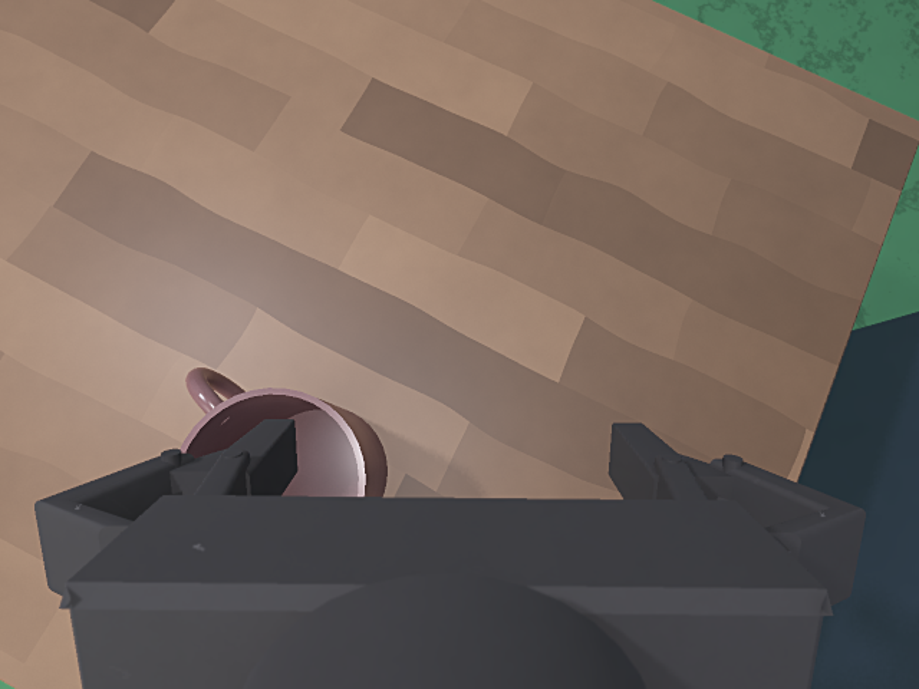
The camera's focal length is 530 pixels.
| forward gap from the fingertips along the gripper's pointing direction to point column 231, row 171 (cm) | 24.0 |
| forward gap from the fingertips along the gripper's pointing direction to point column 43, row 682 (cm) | 10.9 |
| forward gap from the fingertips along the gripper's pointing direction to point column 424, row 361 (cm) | 19.2 |
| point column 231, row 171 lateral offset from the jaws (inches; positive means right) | -6.3 |
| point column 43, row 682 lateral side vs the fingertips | left |
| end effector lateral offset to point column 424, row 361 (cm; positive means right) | -2.2 |
